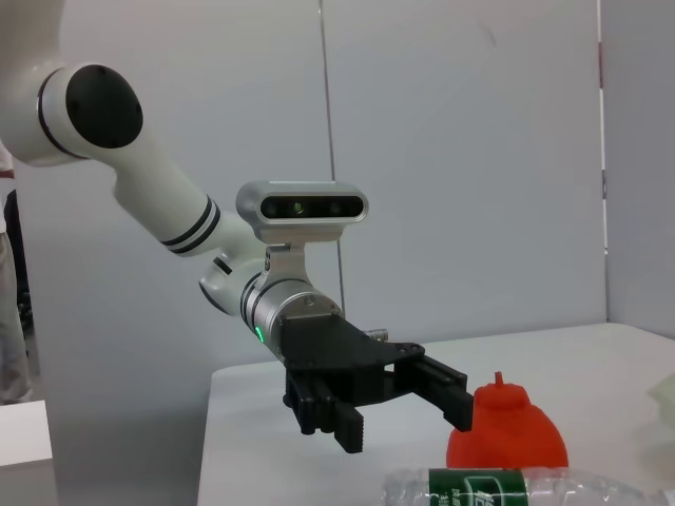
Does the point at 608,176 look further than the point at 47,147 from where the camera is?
Yes

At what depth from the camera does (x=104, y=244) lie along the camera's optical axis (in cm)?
85.6

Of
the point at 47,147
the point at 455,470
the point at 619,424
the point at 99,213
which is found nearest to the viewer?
the point at 455,470

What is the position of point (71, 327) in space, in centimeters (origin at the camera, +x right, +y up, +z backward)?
(-36.5, -9.7, -86.0)

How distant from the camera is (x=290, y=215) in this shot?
0.48m

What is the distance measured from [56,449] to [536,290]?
2.361 ft

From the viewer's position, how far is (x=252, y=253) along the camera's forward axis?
0.60m

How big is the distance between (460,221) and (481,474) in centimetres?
60.3

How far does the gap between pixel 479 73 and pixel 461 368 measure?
418 mm

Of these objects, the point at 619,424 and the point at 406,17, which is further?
the point at 406,17

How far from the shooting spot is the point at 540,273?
3.177 feet

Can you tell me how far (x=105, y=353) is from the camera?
2.860ft

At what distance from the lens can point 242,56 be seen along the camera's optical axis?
33.72 inches

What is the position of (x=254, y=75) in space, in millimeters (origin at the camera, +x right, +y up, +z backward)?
(-121, 241, -863)

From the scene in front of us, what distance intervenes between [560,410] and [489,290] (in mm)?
334

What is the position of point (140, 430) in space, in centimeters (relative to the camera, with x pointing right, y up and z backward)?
(-28.2, -24.4, -89.1)

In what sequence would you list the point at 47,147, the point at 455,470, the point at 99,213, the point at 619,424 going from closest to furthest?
the point at 455,470 → the point at 47,147 → the point at 619,424 → the point at 99,213

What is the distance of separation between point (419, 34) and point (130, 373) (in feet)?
2.02

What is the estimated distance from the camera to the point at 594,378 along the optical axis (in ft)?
2.40

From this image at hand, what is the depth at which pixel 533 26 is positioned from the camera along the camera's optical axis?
917 millimetres

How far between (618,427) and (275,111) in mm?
570

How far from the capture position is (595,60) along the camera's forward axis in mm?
936

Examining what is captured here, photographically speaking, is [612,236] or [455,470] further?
[612,236]
